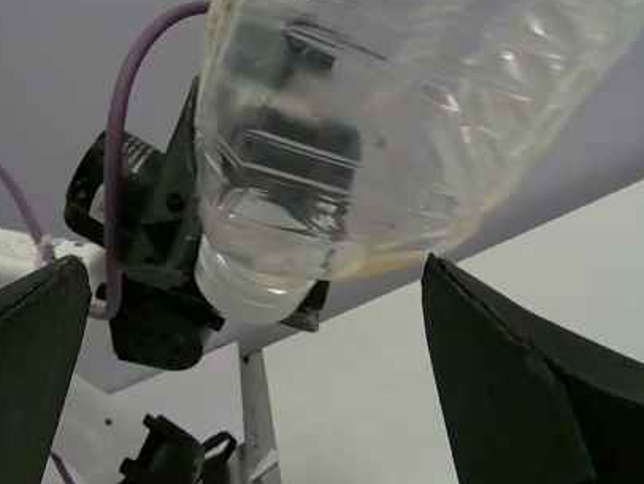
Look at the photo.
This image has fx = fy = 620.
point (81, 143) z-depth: 27.4 inches.
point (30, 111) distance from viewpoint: 26.3 inches.
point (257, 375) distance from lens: 32.3 inches.
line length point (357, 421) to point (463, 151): 23.0 inches.
